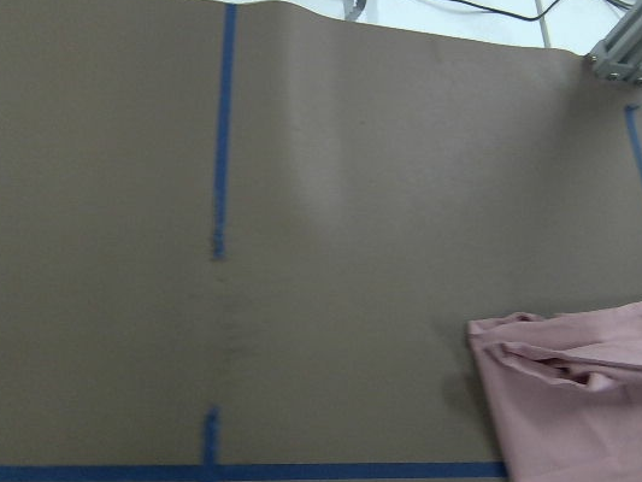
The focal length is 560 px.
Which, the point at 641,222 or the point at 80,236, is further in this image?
the point at 641,222

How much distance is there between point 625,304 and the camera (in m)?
0.469

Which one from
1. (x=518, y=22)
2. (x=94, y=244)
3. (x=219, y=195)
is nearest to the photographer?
(x=94, y=244)

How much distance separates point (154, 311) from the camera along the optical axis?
397 mm

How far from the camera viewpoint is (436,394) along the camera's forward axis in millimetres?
409

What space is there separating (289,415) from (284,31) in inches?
13.45

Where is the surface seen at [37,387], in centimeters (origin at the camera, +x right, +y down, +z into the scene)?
(-18.3, 9.5, 36.5)

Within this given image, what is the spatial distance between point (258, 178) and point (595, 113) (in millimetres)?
346

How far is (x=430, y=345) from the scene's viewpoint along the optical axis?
1.391ft

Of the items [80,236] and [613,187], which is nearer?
[80,236]

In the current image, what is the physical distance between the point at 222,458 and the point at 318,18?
15.61 inches

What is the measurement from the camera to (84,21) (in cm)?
48.6

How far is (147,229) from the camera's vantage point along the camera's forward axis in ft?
1.380

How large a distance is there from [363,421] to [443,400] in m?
0.063

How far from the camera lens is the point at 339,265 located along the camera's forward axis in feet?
1.435

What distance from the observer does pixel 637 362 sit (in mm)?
449

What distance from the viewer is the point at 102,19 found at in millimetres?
490

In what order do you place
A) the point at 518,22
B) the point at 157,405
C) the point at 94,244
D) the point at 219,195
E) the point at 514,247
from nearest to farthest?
the point at 157,405, the point at 94,244, the point at 219,195, the point at 514,247, the point at 518,22

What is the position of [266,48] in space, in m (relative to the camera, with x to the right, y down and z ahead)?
(-0.049, -0.175, 0.509)

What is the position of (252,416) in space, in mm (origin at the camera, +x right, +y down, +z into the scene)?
(-46, 119, 381)

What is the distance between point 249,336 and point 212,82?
0.225m

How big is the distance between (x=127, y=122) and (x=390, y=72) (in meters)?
0.241

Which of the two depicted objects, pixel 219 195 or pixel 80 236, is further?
pixel 219 195
